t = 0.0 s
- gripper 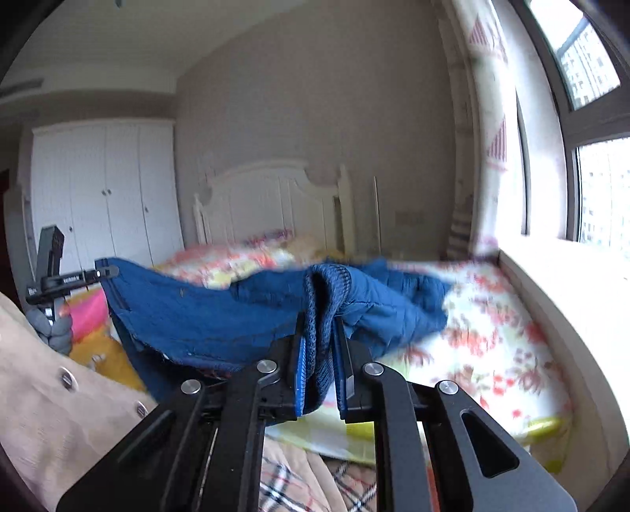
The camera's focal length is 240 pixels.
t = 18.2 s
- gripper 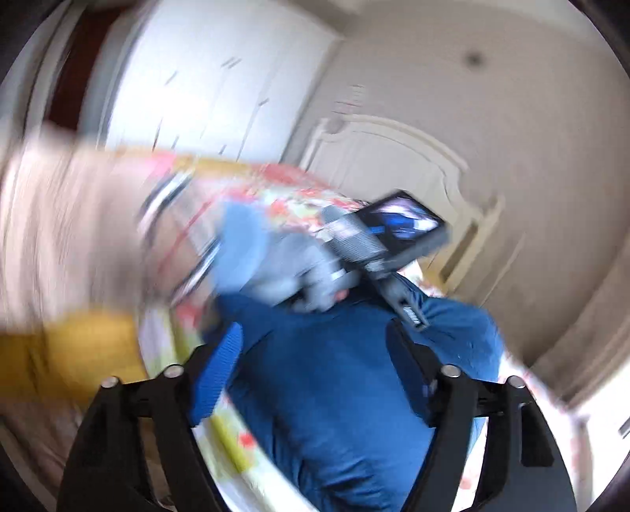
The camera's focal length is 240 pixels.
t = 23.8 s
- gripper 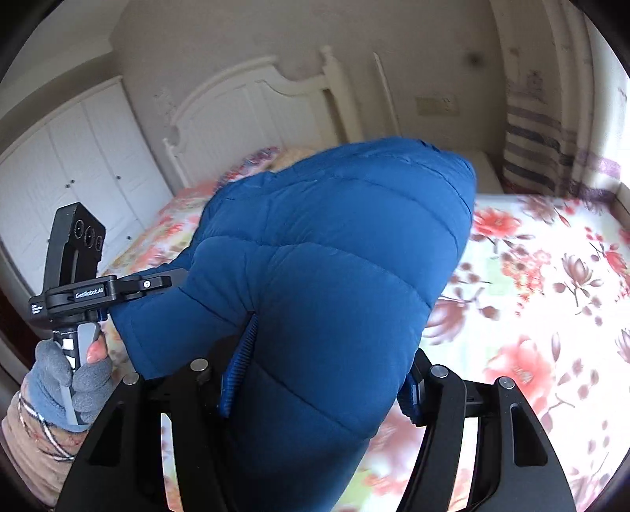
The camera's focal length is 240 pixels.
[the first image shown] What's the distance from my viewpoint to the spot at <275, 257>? 88 centimeters
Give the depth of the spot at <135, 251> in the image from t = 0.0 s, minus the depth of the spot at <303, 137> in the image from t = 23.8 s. 69 centimeters
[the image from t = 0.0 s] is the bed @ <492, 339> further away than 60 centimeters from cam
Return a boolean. false
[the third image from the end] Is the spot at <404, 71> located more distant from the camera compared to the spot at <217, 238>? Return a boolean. false
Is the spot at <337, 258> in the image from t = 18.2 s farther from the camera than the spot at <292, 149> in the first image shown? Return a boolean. false
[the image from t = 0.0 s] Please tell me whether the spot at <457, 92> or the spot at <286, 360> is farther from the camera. the spot at <457, 92>
